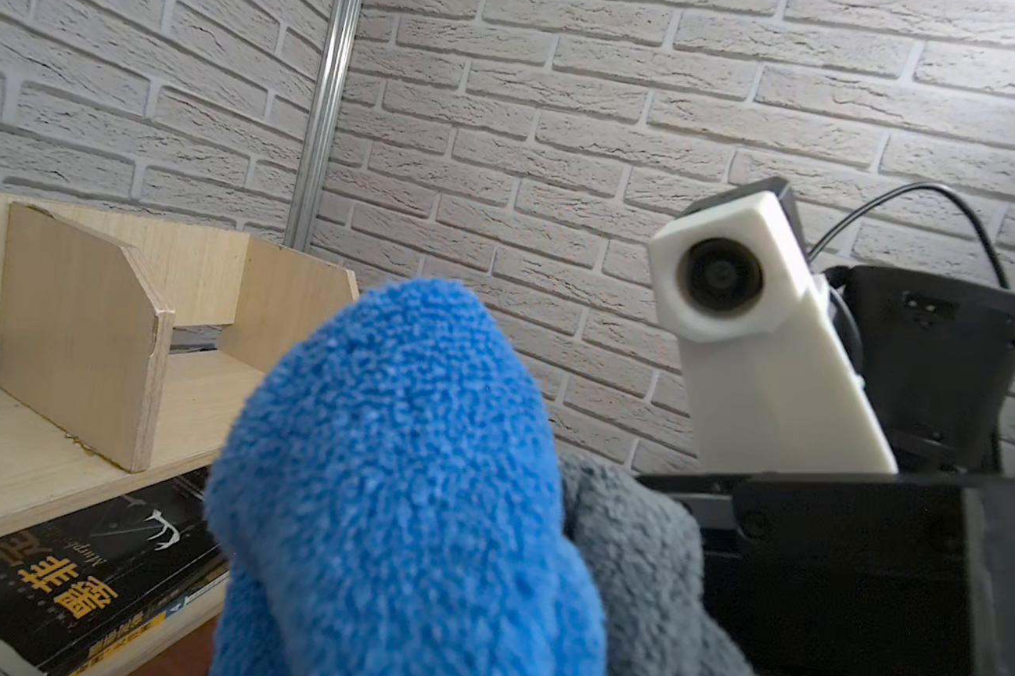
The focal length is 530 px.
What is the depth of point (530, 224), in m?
0.762
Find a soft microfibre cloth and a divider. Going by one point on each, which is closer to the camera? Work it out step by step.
Soft microfibre cloth: at (409, 642), depth ≈ 6.1 cm
Divider: at (85, 316), depth ≈ 30.1 cm
Compare the depths: 6.1 < 30.1
Closer to the camera: soft microfibre cloth
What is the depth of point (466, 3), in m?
0.787
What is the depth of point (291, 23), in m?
0.772
